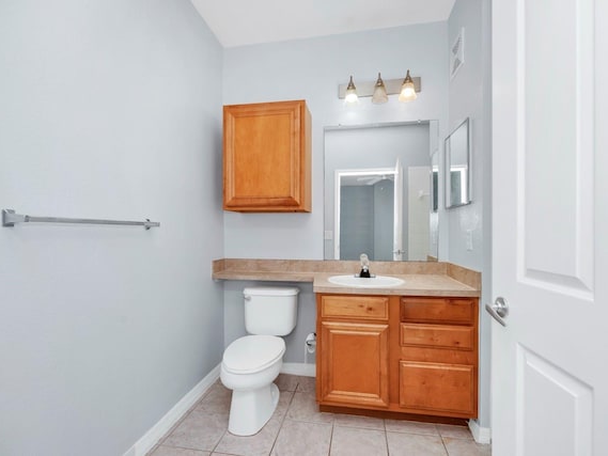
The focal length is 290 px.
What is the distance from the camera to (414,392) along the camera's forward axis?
5.25 ft

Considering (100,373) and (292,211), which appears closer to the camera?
(100,373)

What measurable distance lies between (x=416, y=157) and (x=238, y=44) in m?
1.67

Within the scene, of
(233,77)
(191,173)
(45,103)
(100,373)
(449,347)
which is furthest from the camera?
(233,77)

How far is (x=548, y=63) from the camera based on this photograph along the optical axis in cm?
64

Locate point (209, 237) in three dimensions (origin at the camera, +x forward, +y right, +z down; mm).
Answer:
(2169, -697, 71)

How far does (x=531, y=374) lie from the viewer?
2.32 ft

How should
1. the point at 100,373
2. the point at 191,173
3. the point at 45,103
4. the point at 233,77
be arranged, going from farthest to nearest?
the point at 233,77, the point at 191,173, the point at 100,373, the point at 45,103

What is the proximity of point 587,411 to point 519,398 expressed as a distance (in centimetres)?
22

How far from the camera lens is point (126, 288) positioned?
1389 millimetres

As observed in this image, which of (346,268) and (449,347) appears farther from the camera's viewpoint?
(346,268)

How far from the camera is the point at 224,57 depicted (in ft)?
7.77

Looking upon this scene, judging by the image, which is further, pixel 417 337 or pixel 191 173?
pixel 191 173

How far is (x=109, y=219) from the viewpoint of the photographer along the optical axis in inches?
51.5

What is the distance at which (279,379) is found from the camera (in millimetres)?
2187

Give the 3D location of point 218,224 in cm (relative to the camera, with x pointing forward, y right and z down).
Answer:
(230, -67, -3)

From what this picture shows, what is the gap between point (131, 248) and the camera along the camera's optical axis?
1.43 metres

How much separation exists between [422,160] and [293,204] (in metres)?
1.01

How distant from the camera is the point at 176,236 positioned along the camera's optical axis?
1775 mm

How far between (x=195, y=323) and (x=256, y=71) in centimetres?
196

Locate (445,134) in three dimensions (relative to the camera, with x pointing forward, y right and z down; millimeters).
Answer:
(2045, 1022, -680)

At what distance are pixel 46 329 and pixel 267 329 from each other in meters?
1.27

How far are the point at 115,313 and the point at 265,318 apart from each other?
975 millimetres
